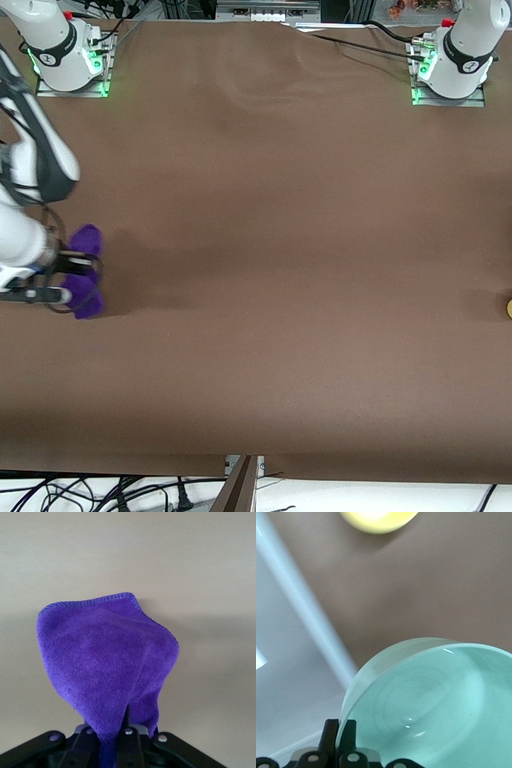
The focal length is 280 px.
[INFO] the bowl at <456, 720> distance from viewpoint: 21.5 centimeters
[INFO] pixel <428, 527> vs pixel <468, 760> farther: pixel <428, 527>
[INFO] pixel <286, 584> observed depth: 30.9 centimeters
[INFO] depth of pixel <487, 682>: 20.2 centimeters
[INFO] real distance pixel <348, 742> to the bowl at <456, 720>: 10.6 centimeters
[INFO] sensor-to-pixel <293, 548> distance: 29.7 centimeters
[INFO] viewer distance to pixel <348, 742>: 13.6 centimeters
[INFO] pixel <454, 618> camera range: 35.8 centimeters
